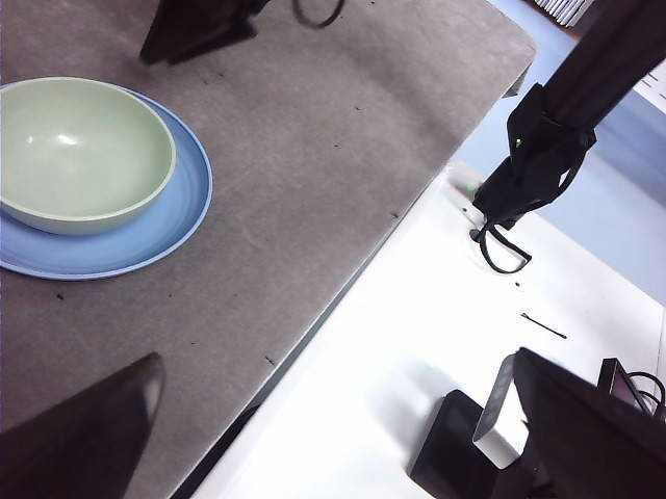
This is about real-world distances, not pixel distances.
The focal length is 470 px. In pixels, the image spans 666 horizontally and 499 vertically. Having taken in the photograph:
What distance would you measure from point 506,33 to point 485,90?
21.7 centimetres

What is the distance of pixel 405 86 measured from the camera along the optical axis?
0.653m

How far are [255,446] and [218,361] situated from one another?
0.222 ft

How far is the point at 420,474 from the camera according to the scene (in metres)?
0.369

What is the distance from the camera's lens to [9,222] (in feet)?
1.140

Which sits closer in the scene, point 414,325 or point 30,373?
point 30,373

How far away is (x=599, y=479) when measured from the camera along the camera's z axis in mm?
87

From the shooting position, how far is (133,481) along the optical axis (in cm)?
29.8

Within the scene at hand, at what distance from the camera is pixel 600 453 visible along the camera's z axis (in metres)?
0.086

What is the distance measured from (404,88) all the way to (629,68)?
1.023 feet

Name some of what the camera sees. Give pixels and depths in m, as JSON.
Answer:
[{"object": "plate", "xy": [157, 222], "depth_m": 0.395}, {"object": "bowl", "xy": [84, 146], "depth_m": 0.407}, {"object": "black arm mount", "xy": [531, 156], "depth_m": 0.472}]

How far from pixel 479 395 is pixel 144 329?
295mm

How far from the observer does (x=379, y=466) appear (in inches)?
14.37

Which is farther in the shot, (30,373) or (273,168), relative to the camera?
(273,168)

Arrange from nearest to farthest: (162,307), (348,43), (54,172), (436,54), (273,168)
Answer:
(162,307) < (54,172) < (273,168) < (348,43) < (436,54)

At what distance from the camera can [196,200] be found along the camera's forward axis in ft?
1.366

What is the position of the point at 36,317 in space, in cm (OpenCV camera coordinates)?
(-21.0, 4.7, 32.8)

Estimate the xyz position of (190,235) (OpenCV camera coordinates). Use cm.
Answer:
(-12.9, -1.3, 40.8)
